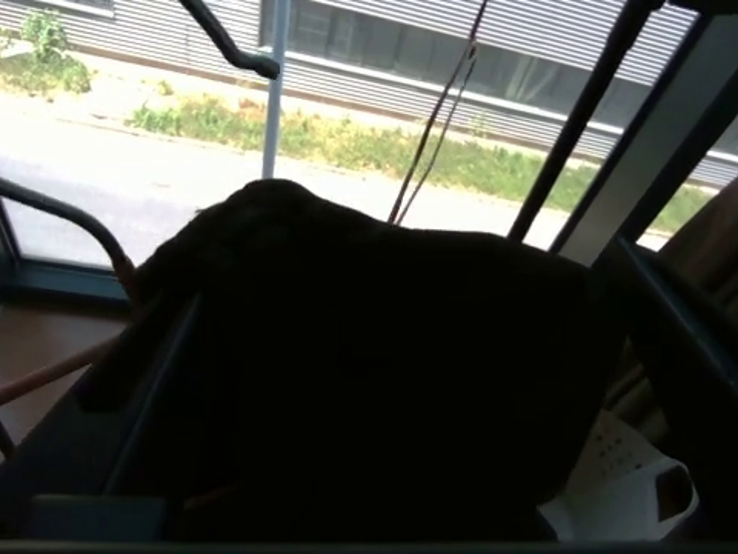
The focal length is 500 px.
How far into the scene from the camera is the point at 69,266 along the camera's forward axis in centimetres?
84.6

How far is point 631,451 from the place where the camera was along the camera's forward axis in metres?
0.718

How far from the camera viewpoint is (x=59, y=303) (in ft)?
2.719

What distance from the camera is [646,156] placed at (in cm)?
60.8

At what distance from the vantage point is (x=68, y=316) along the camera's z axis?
825 mm

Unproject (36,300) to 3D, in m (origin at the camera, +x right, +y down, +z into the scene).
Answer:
(-0.540, 0.039, 0.820)

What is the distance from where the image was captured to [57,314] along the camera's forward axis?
82.2cm

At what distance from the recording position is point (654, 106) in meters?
0.605

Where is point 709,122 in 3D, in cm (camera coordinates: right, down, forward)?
(38.0, -17.3, 53.4)

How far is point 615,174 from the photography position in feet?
2.145

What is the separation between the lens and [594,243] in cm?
69.0

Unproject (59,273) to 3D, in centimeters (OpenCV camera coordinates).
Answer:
(-51.3, -0.6, 83.7)
